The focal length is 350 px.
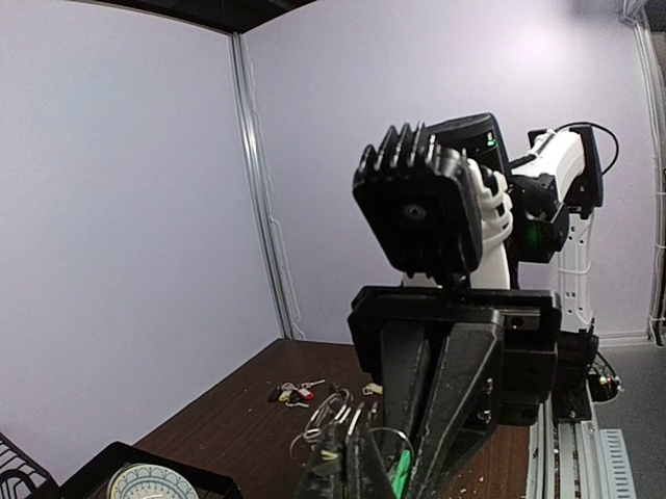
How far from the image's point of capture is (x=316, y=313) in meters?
1.02

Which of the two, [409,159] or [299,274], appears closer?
[409,159]

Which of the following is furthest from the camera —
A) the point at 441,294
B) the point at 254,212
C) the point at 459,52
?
the point at 254,212

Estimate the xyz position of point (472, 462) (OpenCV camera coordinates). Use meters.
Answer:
(0.194, 0.303, 0.439)

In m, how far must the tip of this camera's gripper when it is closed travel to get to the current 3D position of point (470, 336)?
0.07

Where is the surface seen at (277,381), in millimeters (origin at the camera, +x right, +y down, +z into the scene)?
(-156, 288, 788)

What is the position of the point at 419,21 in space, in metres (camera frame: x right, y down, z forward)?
(0.177, -0.548, 0.664)

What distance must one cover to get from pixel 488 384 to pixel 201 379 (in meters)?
0.80

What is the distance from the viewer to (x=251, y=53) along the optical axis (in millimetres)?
880

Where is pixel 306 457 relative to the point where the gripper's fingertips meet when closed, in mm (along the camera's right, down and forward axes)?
(-62, 278, 424)

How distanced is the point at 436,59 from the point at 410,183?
741 millimetres

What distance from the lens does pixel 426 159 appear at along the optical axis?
9.6 centimetres

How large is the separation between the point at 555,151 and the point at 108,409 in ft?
2.75

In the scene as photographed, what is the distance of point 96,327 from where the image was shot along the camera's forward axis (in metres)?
0.55

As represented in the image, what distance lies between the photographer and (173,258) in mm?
730

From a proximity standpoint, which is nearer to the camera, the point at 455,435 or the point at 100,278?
the point at 455,435

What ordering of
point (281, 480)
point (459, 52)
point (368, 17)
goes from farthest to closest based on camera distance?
point (368, 17), point (459, 52), point (281, 480)

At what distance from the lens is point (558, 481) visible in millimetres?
352

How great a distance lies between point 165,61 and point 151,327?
63.1cm

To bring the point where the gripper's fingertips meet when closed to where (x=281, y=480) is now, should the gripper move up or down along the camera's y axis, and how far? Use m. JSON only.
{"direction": "down", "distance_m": 0.295}

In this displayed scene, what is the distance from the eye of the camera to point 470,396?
114mm

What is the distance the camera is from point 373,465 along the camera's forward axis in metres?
0.07

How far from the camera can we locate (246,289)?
3.097 ft

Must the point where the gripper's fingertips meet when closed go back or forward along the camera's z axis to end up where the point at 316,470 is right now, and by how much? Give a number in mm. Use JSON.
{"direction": "back", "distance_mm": 26}

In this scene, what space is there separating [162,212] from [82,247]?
0.694ft

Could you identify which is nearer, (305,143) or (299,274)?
(305,143)

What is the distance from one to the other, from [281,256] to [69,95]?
2.337 ft
